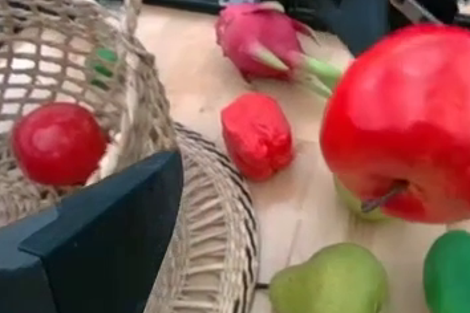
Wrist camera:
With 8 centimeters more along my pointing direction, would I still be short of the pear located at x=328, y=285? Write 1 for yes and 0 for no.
1
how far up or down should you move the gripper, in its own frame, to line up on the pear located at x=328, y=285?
17.8 centimeters down
